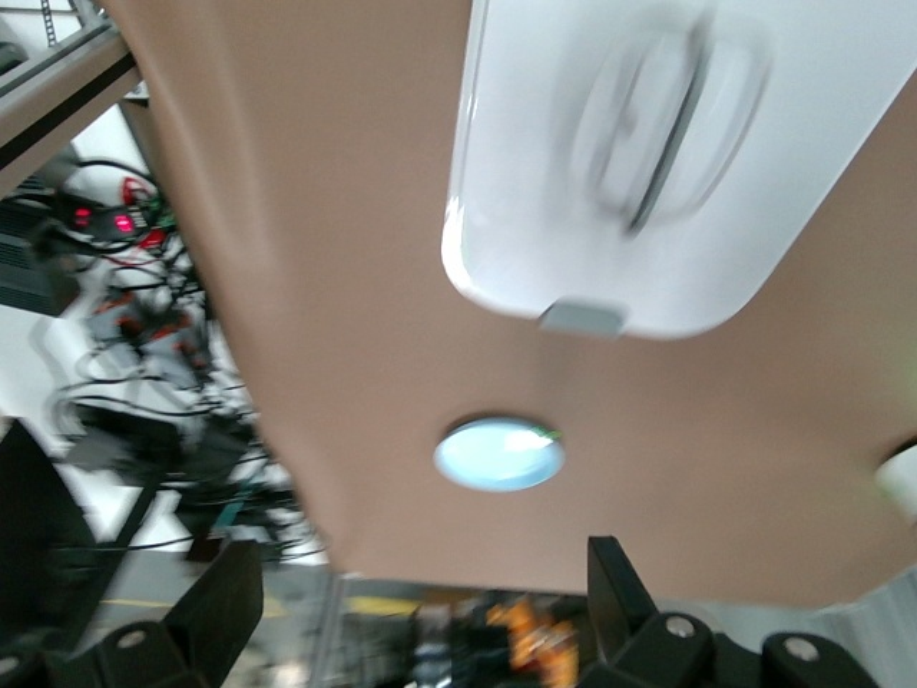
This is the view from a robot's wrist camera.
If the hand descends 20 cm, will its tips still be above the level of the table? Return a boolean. True
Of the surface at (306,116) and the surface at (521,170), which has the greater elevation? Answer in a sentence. The surface at (521,170) is higher.
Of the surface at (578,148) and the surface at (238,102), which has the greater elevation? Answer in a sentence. It's the surface at (578,148).
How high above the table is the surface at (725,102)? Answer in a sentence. It's 15.1 cm up.
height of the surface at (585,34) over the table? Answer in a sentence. Its height is 15.1 cm.
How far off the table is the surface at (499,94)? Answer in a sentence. It's 15.1 cm up.
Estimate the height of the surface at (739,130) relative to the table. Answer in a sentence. It's 15.1 cm up.
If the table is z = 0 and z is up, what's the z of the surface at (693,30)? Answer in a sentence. Its height is 15.1 cm.
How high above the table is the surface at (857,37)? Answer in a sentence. It's 15.0 cm up.
